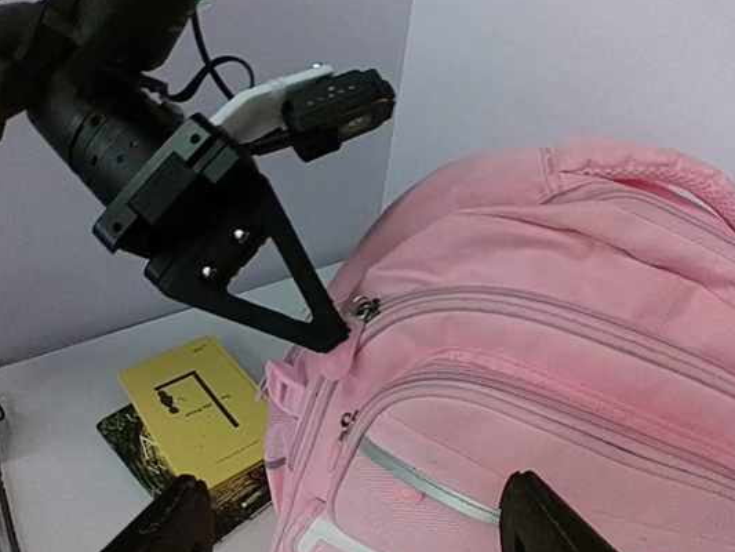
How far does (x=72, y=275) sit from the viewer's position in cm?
59.3

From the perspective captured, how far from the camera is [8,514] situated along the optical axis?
0.370 meters

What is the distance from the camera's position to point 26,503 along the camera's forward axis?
0.390m

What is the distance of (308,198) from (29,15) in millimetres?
655

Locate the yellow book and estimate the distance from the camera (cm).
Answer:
[199,403], 53.8 cm

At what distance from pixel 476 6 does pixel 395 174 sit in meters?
0.356

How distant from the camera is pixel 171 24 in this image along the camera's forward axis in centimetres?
18.8

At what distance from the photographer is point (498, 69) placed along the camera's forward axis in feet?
2.153

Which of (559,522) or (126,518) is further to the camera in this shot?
(126,518)

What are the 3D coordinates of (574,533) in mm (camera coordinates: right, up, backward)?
(36, -45, -69)

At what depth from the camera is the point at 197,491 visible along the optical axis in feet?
0.278

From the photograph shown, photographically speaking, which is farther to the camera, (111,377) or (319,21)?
(319,21)

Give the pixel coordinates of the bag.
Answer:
(578, 327)

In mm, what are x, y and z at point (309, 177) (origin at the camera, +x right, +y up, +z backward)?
(-99, 169, -801)

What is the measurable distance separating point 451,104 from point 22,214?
670mm

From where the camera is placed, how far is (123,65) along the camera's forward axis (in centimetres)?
18.8

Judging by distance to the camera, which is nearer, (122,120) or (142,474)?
(122,120)

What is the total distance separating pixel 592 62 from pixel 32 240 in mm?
785

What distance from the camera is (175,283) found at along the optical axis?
0.630 ft
